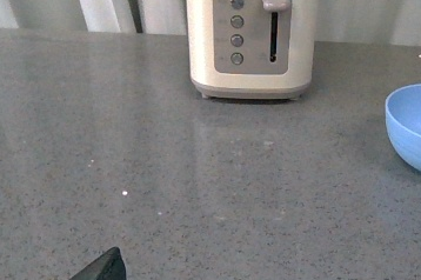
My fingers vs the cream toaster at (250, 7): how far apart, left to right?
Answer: 0.032 meters to the left
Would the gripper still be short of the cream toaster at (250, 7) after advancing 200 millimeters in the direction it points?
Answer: Yes
